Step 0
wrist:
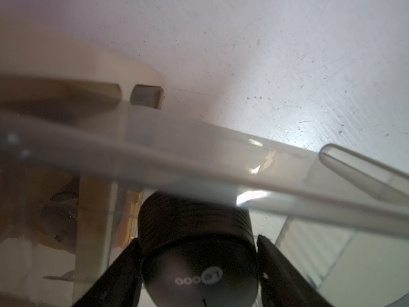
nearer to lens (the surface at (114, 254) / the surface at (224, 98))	surface at (114, 254)
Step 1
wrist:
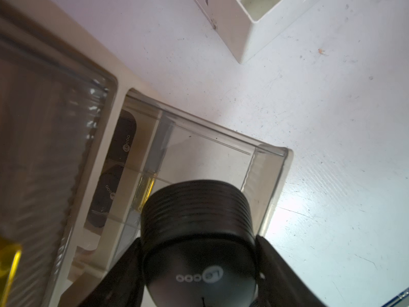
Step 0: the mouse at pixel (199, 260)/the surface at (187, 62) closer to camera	mouse at pixel (199, 260)
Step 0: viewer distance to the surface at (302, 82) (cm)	15.8
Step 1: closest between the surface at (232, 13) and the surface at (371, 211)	surface at (232, 13)
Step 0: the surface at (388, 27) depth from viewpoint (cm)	14.6
